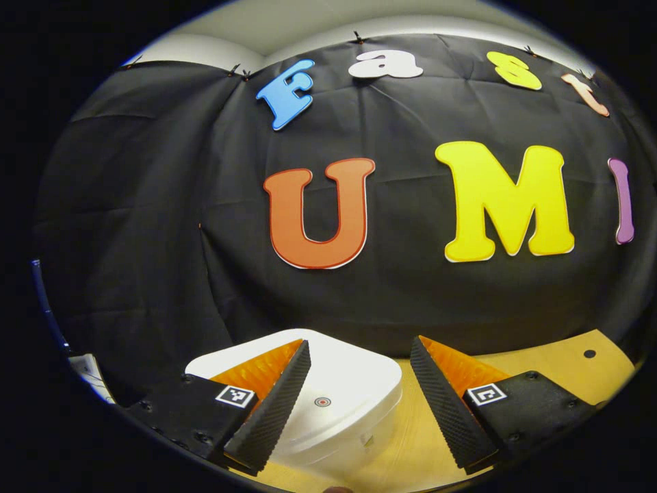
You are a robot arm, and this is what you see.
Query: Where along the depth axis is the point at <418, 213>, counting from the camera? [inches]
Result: Around 18.4 inches.
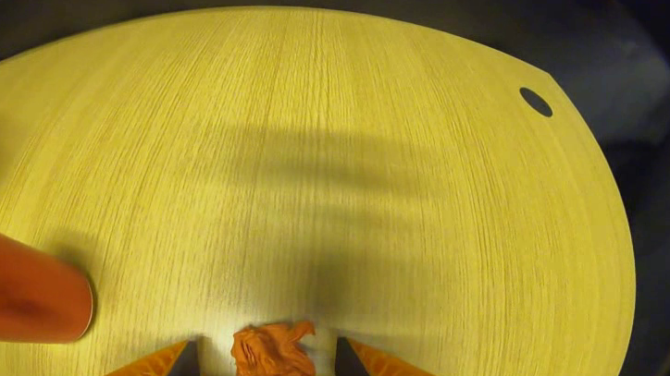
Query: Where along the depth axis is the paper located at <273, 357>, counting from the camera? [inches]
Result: Around 4.8 inches.
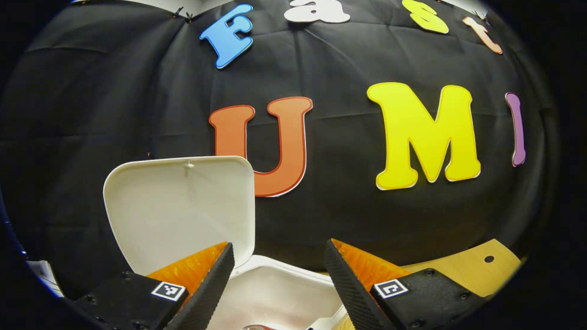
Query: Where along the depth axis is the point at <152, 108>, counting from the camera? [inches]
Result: Around 21.8 inches.
